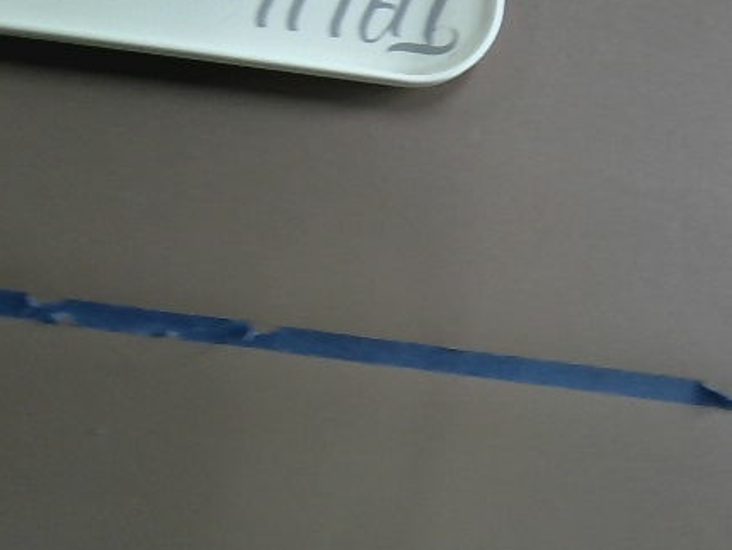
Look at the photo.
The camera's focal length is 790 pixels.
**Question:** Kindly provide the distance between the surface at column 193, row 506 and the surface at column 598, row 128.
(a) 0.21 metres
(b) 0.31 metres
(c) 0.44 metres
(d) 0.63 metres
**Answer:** (a) 0.21 metres

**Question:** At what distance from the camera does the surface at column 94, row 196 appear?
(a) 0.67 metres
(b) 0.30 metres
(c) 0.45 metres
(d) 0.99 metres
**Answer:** (b) 0.30 metres

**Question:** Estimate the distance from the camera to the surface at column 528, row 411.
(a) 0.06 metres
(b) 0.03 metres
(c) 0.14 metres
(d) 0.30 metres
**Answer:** (d) 0.30 metres

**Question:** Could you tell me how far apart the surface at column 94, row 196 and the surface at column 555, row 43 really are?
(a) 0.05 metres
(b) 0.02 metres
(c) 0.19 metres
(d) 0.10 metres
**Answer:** (c) 0.19 metres

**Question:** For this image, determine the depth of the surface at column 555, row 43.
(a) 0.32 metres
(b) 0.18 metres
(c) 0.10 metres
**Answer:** (a) 0.32 metres

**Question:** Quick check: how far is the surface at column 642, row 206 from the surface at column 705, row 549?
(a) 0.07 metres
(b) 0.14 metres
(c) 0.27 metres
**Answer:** (b) 0.14 metres

